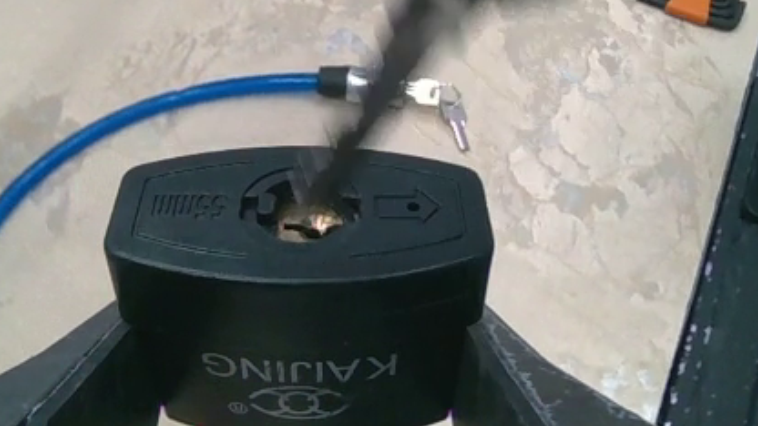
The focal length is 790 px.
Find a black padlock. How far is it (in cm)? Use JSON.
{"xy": [301, 310], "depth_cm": 10.8}
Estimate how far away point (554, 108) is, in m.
0.55
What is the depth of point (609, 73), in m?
0.57
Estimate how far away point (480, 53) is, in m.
0.58
